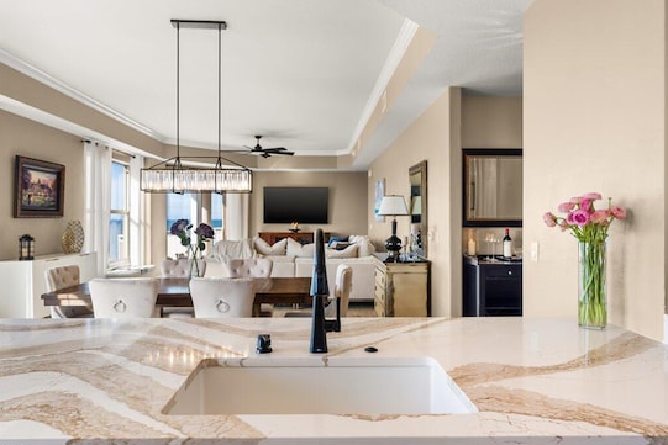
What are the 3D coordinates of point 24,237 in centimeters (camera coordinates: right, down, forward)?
(-359, 17, 516)

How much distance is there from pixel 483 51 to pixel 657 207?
1.96 meters

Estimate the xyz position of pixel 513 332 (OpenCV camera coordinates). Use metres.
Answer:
(0.64, 0.39, 1.66)

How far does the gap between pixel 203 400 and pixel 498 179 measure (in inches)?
147

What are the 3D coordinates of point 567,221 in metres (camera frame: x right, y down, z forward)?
(0.87, -0.01, 1.72)

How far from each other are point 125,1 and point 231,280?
2072 mm

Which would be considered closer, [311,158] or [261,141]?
[261,141]

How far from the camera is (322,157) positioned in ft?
35.1

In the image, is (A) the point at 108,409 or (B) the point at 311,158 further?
(B) the point at 311,158

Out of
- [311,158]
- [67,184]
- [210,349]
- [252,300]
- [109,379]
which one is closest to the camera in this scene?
[109,379]

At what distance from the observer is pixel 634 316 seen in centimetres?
166

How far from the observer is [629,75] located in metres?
1.69

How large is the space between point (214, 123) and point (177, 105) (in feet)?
4.91

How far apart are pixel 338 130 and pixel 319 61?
365 cm

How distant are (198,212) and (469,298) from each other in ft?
24.8

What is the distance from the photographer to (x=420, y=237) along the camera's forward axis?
5.19 meters

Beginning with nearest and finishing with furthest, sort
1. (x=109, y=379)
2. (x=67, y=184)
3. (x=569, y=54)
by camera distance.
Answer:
(x=109, y=379) → (x=569, y=54) → (x=67, y=184)

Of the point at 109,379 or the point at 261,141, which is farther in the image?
the point at 261,141

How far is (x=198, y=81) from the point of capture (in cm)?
499

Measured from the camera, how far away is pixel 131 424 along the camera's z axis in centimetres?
90

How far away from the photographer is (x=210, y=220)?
1068 cm

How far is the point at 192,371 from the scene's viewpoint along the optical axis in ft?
4.01

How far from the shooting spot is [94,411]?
3.13ft
